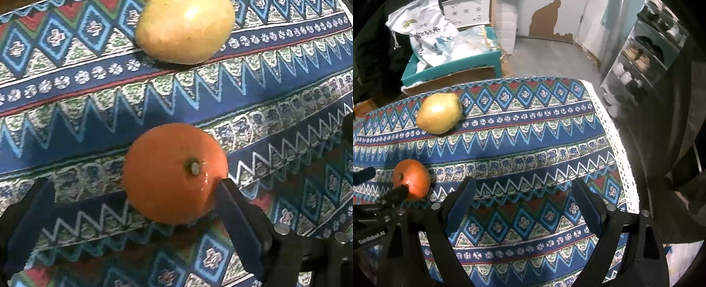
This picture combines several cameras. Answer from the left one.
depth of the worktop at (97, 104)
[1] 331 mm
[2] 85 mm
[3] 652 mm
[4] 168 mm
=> 4
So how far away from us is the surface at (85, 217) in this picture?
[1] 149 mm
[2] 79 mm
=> 1
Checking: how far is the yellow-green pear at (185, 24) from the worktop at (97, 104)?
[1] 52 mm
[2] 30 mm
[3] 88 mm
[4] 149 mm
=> 3
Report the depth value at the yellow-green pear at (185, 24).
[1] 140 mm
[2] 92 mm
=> 1
